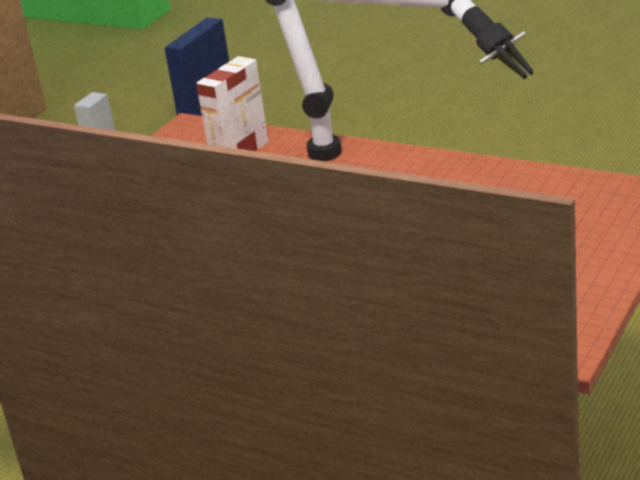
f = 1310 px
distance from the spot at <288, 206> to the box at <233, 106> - 0.86 meters.
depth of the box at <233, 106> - 3.06 meters.
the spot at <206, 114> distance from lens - 3.05 meters.
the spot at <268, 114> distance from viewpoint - 4.83 meters.
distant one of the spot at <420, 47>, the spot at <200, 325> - The spot at <420, 47>.
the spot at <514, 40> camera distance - 2.97 meters.
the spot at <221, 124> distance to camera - 3.04 meters.
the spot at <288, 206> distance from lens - 2.25 meters.
